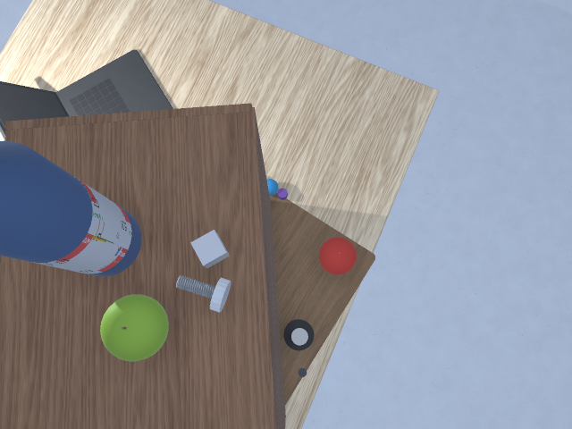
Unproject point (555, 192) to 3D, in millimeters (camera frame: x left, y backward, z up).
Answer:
(-1023, -1882, 83)

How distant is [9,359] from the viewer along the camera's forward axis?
0.582 metres

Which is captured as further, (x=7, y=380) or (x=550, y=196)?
(x=550, y=196)

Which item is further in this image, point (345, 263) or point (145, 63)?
point (145, 63)

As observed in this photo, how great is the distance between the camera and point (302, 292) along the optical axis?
1130mm

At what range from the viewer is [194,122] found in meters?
0.640

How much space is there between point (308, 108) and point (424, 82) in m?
0.944

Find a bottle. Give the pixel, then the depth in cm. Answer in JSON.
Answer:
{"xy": [298, 334], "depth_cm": 88.7}

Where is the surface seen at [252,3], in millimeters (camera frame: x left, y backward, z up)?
(139, -2058, 878)

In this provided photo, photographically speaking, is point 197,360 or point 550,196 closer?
point 197,360

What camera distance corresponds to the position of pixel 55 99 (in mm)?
1206

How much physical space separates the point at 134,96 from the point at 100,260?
2.623ft

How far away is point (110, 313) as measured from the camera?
533 mm

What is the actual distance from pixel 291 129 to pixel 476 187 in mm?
989

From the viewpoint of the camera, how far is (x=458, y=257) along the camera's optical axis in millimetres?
1835

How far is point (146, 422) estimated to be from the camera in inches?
22.30

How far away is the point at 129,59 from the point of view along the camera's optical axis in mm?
1240

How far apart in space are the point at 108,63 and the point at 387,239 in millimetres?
1127
